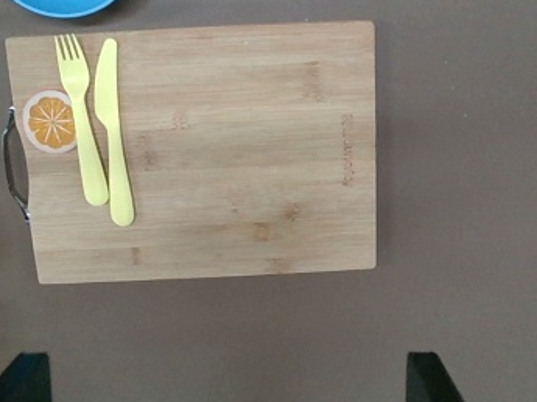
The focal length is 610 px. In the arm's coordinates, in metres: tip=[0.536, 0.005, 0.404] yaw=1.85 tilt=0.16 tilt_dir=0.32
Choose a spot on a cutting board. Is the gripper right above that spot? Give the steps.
Cutting board: at (248, 122)
Where the gripper would land: (252, 99)
Gap right in the picture ≈ -0.005 m
Gap up in the picture ≈ -0.020 m
Picture right, in the arm's axes = (cos(yaw), sin(yaw)) = (cos(1.85), sin(1.85)) = (-0.276, 0.961)
Picture up, in the arm's axes = (-sin(yaw), cos(yaw)) = (-0.961, -0.276)
Move = gap right × picture right + gap up × picture up = -0.005 × (-0.276, 0.961) + (-0.020) × (-0.961, -0.276) = (0.021, 0.001) m
Target = tip + move = (0.536, 0.005) + (0.021, 0.001) = (0.557, 0.006) m
Length of the move = √(0.021² + 0.001²) = 0.021 m
Lined up (within 0.02 m)? 0.021 ≥ 0.02, so no
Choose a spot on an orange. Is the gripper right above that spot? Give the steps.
Orange: at (47, 119)
Where the gripper would land: (252, 99)
Gap right in the picture ≈ -0.185 m
Gap up in the picture ≈ -0.011 m
Picture right, in the arm's axes = (cos(yaw), sin(yaw)) = (cos(1.85), sin(1.85)) = (-0.276, 0.961)
Picture up, in the arm's axes = (-sin(yaw), cos(yaw)) = (-0.961, -0.276)
Move = gap right × picture right + gap up × picture up = -0.185 × (-0.276, 0.961) + (-0.011) × (-0.961, -0.276) = (0.062, -0.175) m
Target = tip + move = (0.536, 0.005) + (0.062, -0.175) = (0.598, -0.170) m
Length of the move = √(0.062² + (-0.175)²) = 0.186 m
Lined up (within 0.02 m)? 0.186 ≥ 0.02, so no
